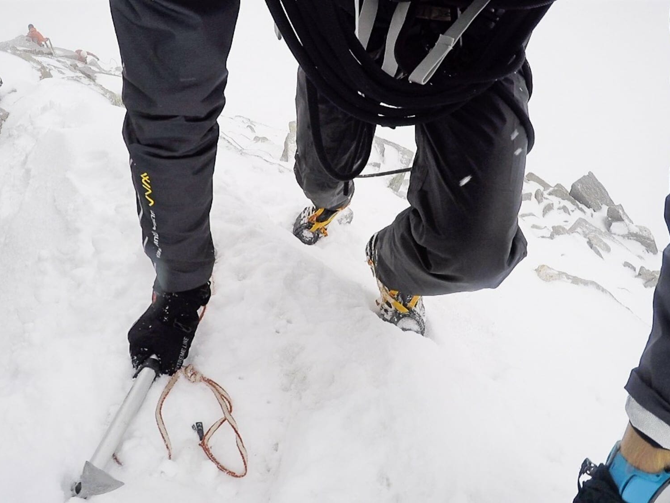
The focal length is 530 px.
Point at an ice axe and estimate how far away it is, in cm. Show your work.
Position in the image: (114, 436)
Edge pixels: (84, 497), (154, 357)
Apparent size = √((154 - 84)² + (497 - 357)²) = 157 px
Physical size ≈ 30.3 cm
Depth = focal length × physical size / apparent size = 530 × 30.3 / 157 = 102.3 cm
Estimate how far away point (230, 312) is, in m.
1.360
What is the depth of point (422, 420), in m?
1.186
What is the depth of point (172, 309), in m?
1.210
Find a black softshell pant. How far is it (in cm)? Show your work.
Position in the image: (438, 189)
Edge pixels: (297, 130), (526, 242)
Apparent size = √((526 - 297)² + (242 - 130)²) = 255 px
Physical size ≈ 57.7 cm
Depth = focal length × physical size / apparent size = 530 × 57.7 / 255 = 119.9 cm
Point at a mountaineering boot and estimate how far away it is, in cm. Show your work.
Position in the image: (396, 301)
Edge pixels: (365, 247), (420, 334)
Apparent size = √((420 - 365)² + (334 - 247)²) = 103 px
Physical size ≈ 28.8 cm
Depth = focal length × physical size / apparent size = 530 × 28.8 / 103 = 148.2 cm
